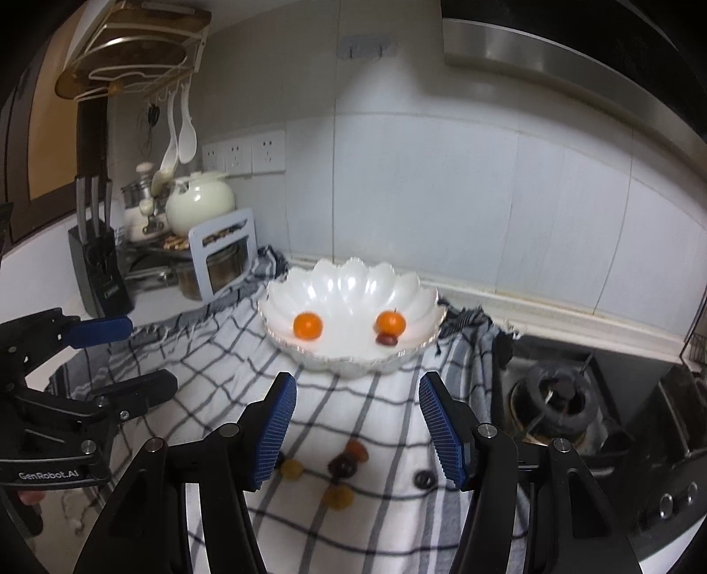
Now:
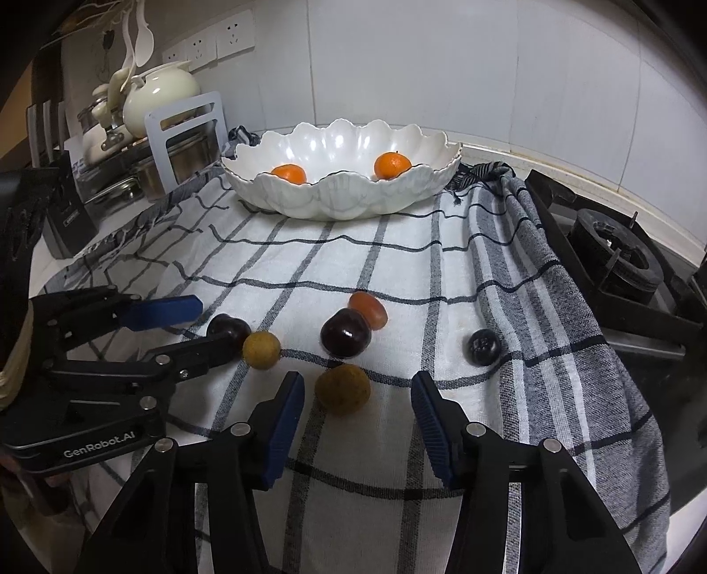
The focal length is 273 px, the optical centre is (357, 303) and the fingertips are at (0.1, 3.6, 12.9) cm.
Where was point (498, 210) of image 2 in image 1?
[468, 363]
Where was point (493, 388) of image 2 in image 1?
[424, 503]
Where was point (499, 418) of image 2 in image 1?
[424, 520]
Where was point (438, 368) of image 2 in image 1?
[394, 489]
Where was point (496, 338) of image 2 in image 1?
[432, 475]
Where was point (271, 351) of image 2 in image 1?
[297, 469]
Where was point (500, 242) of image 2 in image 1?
[460, 396]
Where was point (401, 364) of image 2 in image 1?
[373, 484]
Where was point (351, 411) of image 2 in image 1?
[342, 508]
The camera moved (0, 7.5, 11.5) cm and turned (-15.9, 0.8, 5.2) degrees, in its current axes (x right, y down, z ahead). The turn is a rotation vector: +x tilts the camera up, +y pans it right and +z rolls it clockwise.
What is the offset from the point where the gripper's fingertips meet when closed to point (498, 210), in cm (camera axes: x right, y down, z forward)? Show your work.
Match in image 1: (468, 363)
Lens distortion: too large to triangulate
Depth: about 27.5 cm
Right of the camera: about 16.5 cm
Down from the camera: about -10.9 cm
Offset = (right, down, depth) - fingertips = (16.5, -10.9, 27.5) - (0.1, 3.6, 12.9) = (16.4, -14.5, 14.6) cm
Would closing now pinch that exact spot? no
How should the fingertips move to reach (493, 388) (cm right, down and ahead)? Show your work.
Match in image 1: (424, 503)
Lens distortion: too large to triangulate
Depth: about 13.3 cm
Right of the camera: about 7.6 cm
Down from the camera: about 4.7 cm
Offset = (right, down, depth) - fingertips = (7.6, 4.7, 13.3) - (0.1, 3.6, 12.9) = (7.5, 1.1, 0.4) cm
Would closing now pinch that exact spot? no
